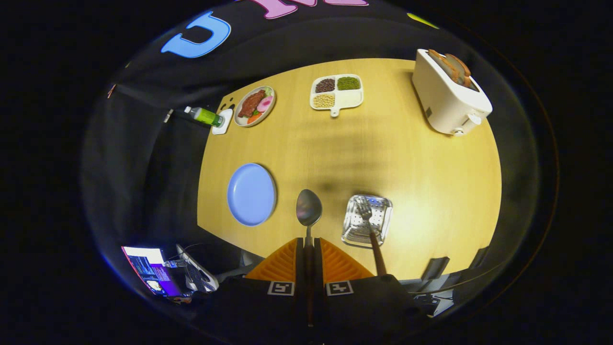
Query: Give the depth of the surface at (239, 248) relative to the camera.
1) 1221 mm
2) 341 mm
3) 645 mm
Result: 1) 1221 mm
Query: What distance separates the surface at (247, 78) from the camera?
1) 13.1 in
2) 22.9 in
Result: 2) 22.9 in
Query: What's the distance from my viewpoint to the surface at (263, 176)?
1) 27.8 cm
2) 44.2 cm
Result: 2) 44.2 cm
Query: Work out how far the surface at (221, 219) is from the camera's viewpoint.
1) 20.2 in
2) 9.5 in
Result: 1) 20.2 in
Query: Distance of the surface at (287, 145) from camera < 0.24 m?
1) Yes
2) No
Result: 2) No
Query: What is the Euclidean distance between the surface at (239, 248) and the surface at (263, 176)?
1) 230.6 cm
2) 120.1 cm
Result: 2) 120.1 cm
